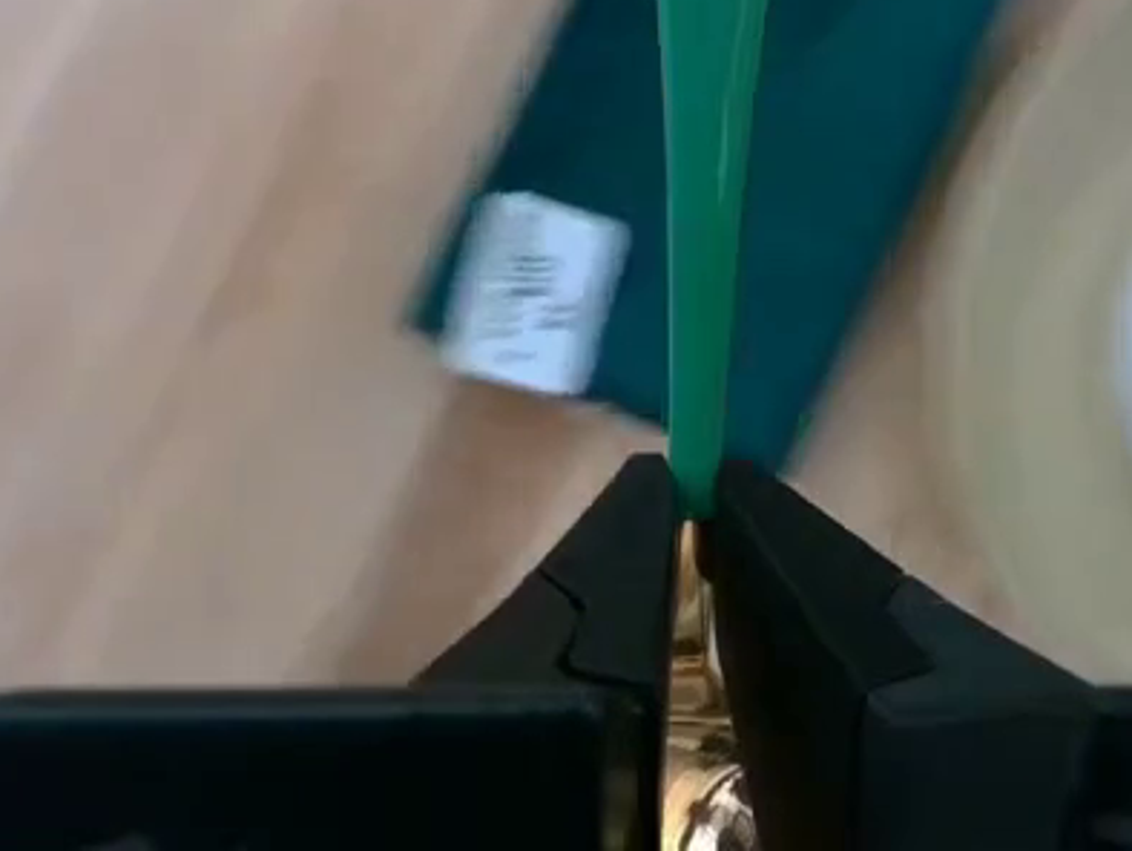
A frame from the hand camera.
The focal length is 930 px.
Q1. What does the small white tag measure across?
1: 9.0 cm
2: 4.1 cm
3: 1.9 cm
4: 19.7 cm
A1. 2

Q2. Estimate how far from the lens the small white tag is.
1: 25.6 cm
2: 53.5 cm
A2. 1

